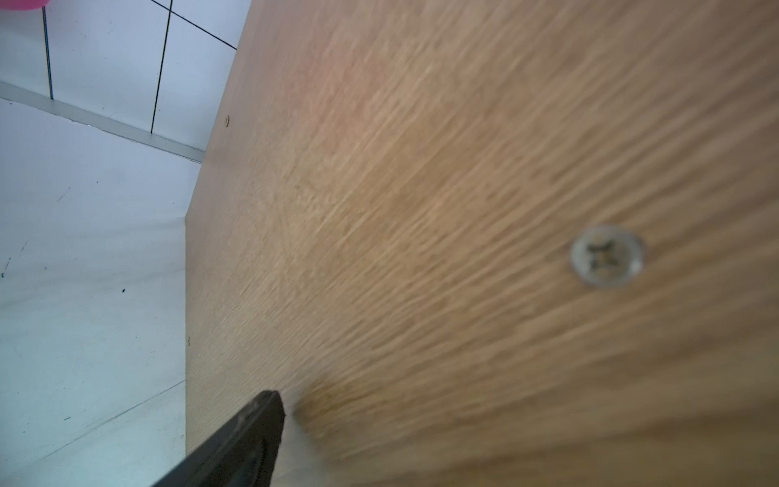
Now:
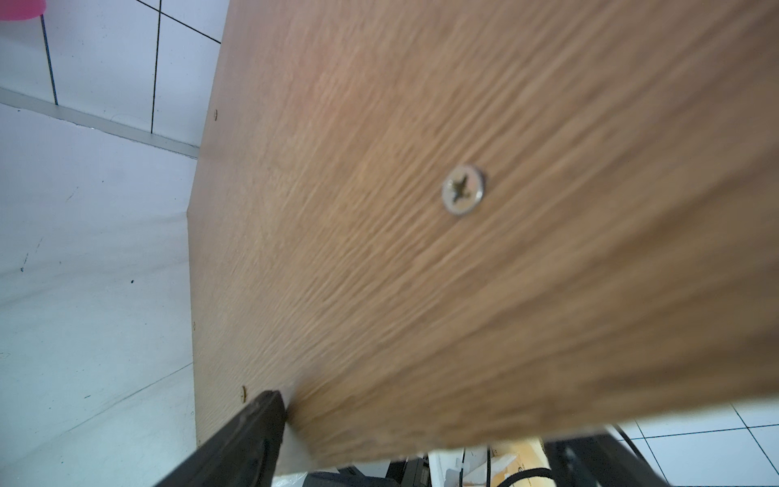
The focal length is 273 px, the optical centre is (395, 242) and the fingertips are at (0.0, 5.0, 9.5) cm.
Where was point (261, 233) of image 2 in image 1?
[284, 257]
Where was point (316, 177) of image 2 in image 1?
[365, 205]
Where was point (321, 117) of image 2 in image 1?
[374, 139]
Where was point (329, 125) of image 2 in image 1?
[386, 150]
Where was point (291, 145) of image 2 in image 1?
[329, 166]
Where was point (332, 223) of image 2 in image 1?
[387, 261]
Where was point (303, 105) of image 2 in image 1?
[348, 124]
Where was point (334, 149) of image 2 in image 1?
[393, 178]
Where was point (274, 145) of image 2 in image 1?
[305, 162]
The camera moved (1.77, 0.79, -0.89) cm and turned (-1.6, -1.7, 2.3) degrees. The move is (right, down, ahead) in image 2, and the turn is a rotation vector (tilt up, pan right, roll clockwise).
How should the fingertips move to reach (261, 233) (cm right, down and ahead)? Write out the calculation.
Same point in image 1: (284, 257)
Lens distortion: small
With the camera's turn undone = (284, 257) rotated by (1.6, 1.7, -2.3) degrees = (294, 253)
Shift in x = 294 - 261 = 33 px
Pixels from centre = 294 - 395 = -101 px
Depth = (focal length * move right - pixels from centre * move ahead) / shift = (273 * 1.77 - (-101) * (-0.89)) / 33 = (483.21 - 89.89) / 33 = 393.32 / 33 = 11.9 cm
Right of the camera = (x - centre x) * depth / focal length = (261 - 395) * 11.9 / 273 = -5.8 cm
Down from the camera = (y - centre y) * depth / focal length = (233 - 242) * 11.9 / 273 = -0.4 cm
Offset = (right, down, depth) - fingertips = (-5.8, -0.4, 11.9) - (0.0, 5.0, 9.5) = (-5.8, -5.4, 2.4) cm
Is that point where the fingertips would close? no
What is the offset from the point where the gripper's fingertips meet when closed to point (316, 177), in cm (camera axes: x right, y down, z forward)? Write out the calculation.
Same point in image 1: (365, 205)
Lens distortion: small
With the camera's turn undone = (365, 205) rotated by (1.6, 1.7, -2.3) degrees = (371, 198)
Shift in x = 371 - 316 = 55 px
Pixels from centre = 371 - 395 = -24 px
Depth = (focal length * move right - pixels from centre * move ahead) / shift = (273 * 1.77 - (-24) * (-0.89)) / 55 = (483.21 - 21.36) / 55 = 461.85 / 55 = 8.4 cm
Right of the camera = (x - centre x) * depth / focal length = (316 - 395) * 8.4 / 273 = -2.4 cm
Down from the camera = (y - centre y) * depth / focal length = (177 - 242) * 8.4 / 273 = -2.0 cm
Offset = (right, down, depth) - fingertips = (-2.4, -2.0, 8.4) - (0.0, 5.0, 9.5) = (-2.4, -7.0, -1.1) cm
Is that point where the fingertips would close? no
